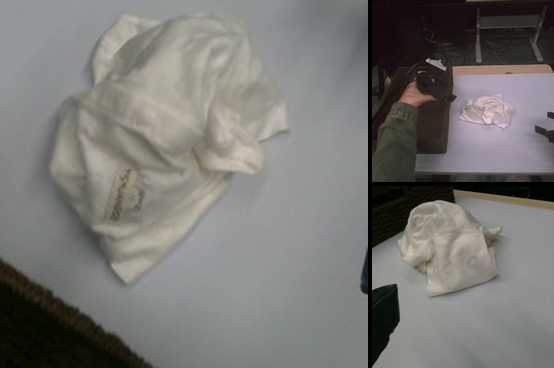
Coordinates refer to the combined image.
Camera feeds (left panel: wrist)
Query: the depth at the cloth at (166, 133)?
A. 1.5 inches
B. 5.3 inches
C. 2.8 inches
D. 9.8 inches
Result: D.
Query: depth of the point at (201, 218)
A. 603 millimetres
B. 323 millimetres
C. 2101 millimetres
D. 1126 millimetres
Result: B.
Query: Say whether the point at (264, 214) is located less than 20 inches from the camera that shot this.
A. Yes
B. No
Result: A.
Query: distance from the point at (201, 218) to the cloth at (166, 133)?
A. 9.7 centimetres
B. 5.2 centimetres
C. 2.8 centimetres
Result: A.
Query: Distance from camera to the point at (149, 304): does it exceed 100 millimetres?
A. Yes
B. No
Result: A.
